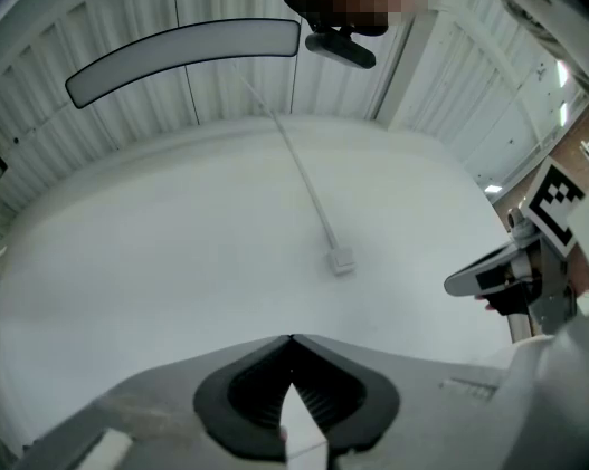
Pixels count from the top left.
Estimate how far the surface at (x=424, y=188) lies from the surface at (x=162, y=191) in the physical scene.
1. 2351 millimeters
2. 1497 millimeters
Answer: 2. 1497 millimeters
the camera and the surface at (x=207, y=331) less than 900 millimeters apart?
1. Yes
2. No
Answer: 1. Yes
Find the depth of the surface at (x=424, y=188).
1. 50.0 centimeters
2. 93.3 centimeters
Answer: 2. 93.3 centimeters
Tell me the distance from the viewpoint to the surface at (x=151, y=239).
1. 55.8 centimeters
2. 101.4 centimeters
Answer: 1. 55.8 centimeters
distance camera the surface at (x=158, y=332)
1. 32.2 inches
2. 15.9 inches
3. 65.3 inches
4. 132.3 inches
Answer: 2. 15.9 inches
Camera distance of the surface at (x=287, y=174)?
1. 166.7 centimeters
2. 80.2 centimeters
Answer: 2. 80.2 centimeters
